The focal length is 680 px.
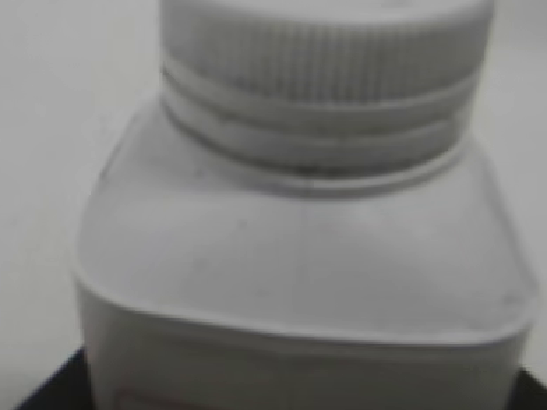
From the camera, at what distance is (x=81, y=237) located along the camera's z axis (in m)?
0.198

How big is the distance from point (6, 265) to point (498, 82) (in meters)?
0.205

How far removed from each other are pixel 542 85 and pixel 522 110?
0.090ft

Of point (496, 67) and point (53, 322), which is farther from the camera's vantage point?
point (496, 67)

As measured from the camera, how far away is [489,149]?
246 millimetres

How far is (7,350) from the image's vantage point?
0.168m

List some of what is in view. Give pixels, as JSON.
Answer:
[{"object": "cap", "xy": [325, 34]}, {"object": "bottle", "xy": [304, 327]}]

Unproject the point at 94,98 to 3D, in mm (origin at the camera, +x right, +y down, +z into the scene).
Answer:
(-68, -41, 258)

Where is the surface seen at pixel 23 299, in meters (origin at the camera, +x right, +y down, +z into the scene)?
(-0.065, 0.024, 0.181)

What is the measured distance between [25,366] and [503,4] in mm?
292

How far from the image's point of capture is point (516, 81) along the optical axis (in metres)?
0.288

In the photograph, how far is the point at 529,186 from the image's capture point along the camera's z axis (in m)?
0.232

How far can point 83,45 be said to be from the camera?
0.955ft

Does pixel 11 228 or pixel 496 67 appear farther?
pixel 496 67

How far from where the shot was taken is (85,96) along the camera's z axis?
258 mm

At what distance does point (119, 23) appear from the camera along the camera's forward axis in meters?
0.311

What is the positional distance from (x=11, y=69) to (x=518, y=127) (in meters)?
0.199
